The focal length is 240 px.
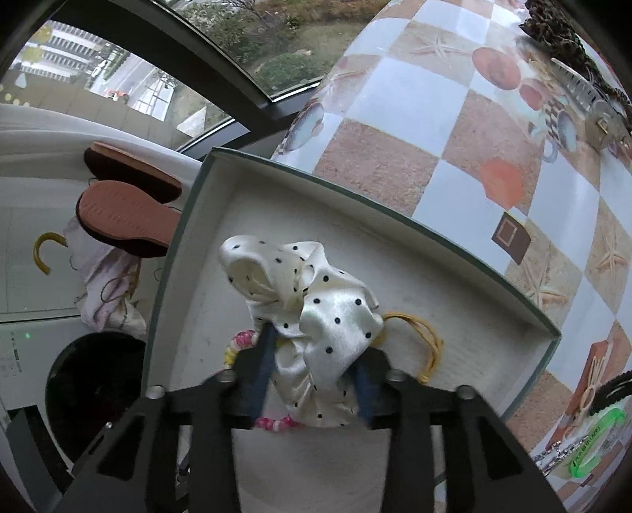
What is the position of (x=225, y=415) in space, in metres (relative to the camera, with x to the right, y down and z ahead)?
(-0.026, 0.045, 0.062)

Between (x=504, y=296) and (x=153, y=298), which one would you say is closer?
(x=504, y=296)

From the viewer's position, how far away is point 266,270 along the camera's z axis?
0.092 metres

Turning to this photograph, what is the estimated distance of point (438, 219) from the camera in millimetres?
115

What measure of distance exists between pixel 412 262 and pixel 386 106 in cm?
9.8

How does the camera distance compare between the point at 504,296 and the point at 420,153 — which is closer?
the point at 504,296

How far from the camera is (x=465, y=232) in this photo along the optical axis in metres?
0.110

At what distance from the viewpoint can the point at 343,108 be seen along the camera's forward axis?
131 millimetres

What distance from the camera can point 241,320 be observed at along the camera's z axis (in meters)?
0.155

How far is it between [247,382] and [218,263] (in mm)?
107

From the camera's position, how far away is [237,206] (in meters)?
0.157

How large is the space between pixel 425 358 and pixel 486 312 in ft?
0.137

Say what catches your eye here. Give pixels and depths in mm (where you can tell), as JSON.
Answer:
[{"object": "polka-dot scrunchie", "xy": [316, 315], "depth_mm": 87}, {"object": "bead bracelet", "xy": [272, 423]}]

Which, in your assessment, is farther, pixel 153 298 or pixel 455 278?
pixel 153 298

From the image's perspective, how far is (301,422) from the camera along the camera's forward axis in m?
0.108

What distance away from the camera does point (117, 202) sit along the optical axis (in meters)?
0.276

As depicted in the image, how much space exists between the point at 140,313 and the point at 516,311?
57.4cm

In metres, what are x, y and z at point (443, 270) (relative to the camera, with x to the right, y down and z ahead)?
(0.068, 0.001, 0.109)
